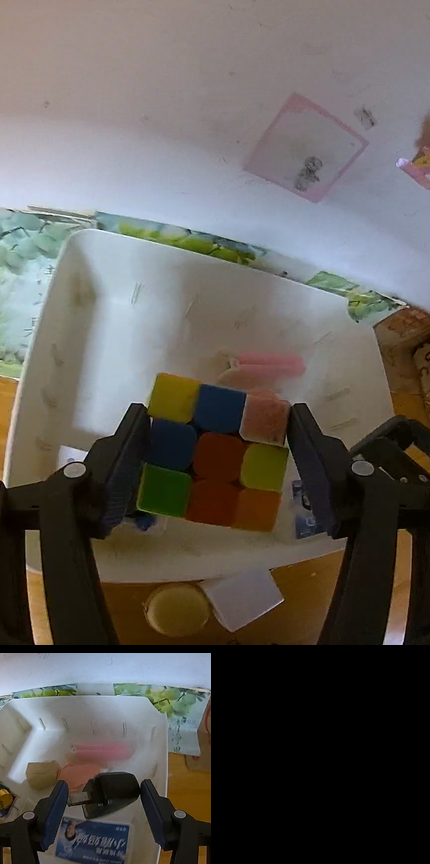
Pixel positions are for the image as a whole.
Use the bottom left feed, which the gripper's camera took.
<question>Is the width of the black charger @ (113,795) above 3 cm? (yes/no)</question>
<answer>yes</answer>
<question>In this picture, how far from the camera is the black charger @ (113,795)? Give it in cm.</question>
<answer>around 10.9 cm</answer>
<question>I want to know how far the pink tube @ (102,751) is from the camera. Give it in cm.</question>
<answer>around 26.2 cm</answer>
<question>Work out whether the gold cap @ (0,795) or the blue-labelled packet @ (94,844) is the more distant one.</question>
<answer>the gold cap</answer>
